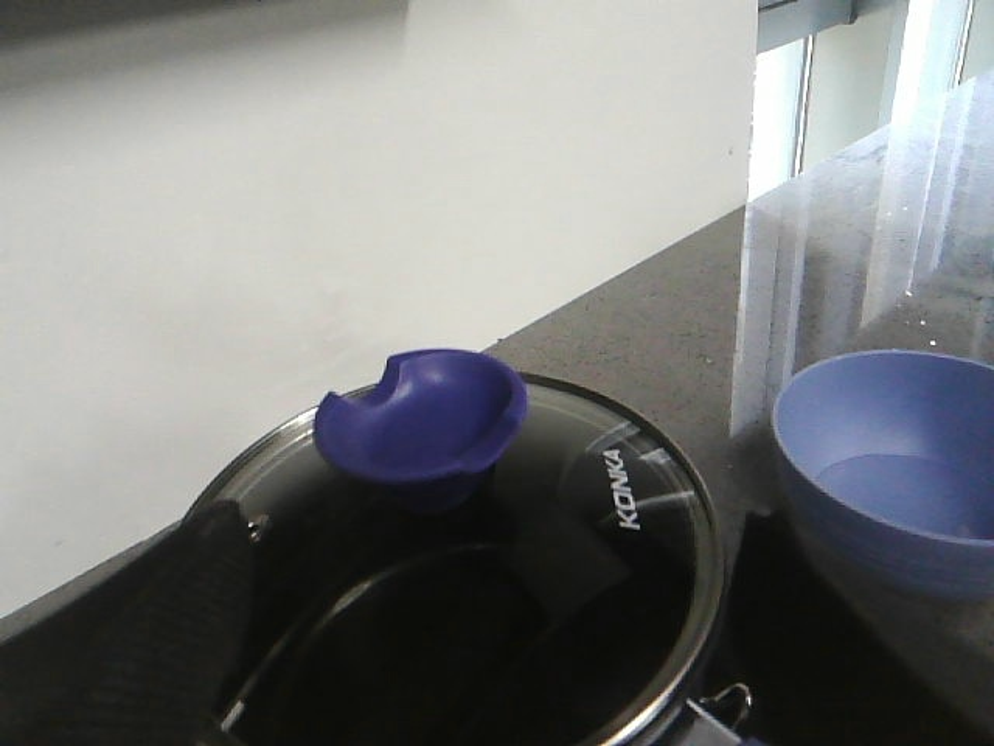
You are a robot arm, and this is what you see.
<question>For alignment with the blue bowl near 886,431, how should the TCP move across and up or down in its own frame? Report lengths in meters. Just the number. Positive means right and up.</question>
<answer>[0.230, -0.134]</answer>
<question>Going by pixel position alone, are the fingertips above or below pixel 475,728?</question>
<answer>above</answer>
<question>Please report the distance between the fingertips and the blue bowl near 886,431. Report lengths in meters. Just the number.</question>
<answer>0.403</answer>
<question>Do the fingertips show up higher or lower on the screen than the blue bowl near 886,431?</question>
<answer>lower</answer>
